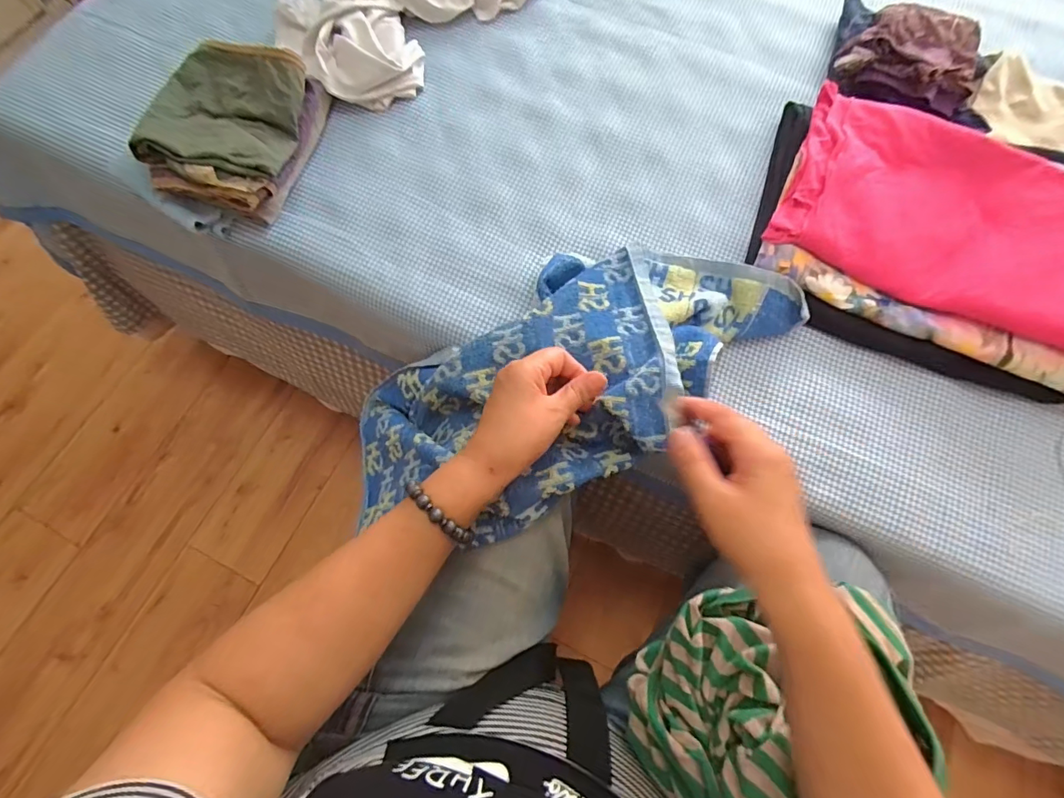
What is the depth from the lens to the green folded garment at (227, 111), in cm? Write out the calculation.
Opposite edges: (130, 137), (298, 137)
True span parallel to the image plane ≈ 16.1 cm
Apparent span = 298 − 130 = 168 px
Focal length ≈ 470 px
Depth = focal length × true span ÷ apparent span = 470 × 16.1 ÷ 168 = 45.0 cm
